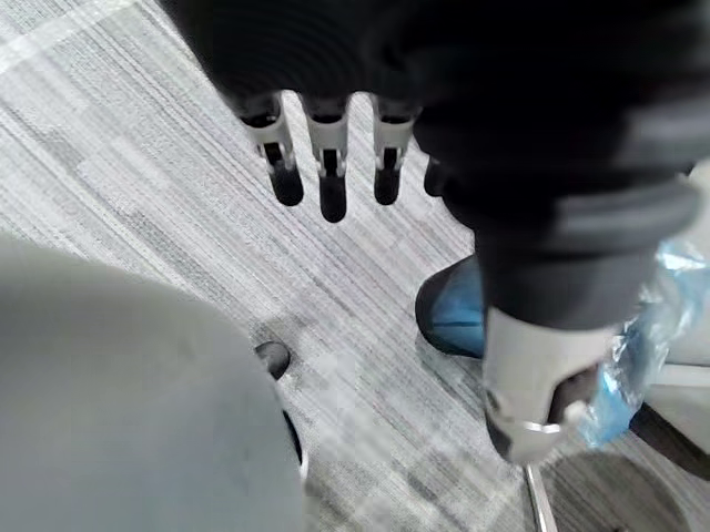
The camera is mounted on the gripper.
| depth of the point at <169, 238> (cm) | 54 |
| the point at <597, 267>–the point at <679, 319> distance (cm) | 50 |
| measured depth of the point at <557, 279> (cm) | 5 |
